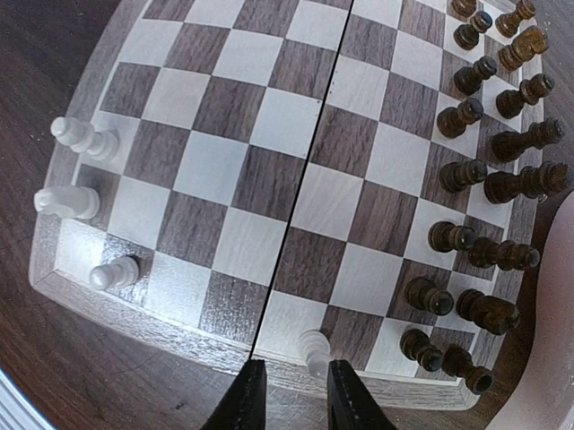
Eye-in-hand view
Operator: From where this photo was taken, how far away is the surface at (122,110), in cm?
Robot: 13.9 cm
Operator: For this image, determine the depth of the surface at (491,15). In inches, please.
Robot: 5.8 in
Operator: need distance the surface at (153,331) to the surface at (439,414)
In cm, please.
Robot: 19.4 cm
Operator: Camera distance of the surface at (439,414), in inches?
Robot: 6.4 in
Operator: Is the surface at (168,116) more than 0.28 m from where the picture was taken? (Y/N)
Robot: N
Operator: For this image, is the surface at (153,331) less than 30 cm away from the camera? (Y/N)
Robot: Y
